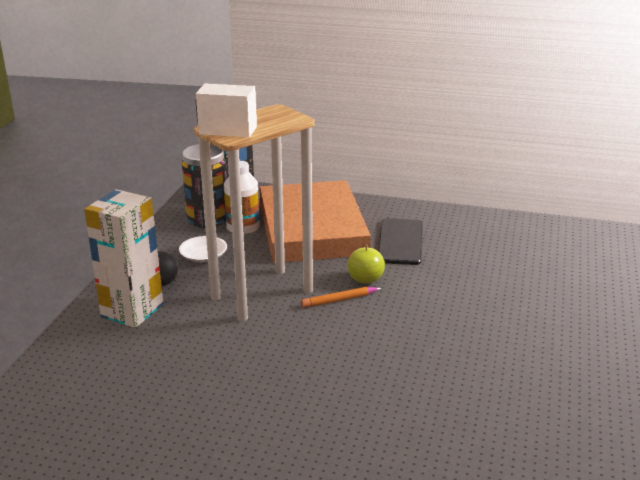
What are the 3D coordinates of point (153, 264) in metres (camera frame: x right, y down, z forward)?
(-0.250, 0.037, 1.297)

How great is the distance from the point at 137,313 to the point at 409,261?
1.499ft

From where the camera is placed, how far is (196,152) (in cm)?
152.7

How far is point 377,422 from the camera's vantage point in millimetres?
1103

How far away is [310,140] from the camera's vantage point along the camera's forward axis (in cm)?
125.1

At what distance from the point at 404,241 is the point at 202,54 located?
297.4 cm

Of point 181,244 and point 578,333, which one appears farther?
point 181,244

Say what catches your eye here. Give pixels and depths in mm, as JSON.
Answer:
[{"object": "block", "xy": [226, 110], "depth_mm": 1174}, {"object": "bowl", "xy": [198, 249], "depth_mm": 1490}]

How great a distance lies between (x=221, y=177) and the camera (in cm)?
153.2

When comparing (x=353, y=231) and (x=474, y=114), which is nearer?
(x=353, y=231)

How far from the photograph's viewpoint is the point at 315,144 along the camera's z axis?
6.558 ft

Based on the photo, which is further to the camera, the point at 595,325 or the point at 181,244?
the point at 181,244

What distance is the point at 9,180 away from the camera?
10.984ft

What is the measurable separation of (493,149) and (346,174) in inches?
13.55

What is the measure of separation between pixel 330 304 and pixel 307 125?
0.946 ft

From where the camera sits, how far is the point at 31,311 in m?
2.543

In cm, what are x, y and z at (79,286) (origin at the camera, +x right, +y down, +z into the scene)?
(-74.2, 14.3, 266.4)

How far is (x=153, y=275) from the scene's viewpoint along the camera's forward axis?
1.303m
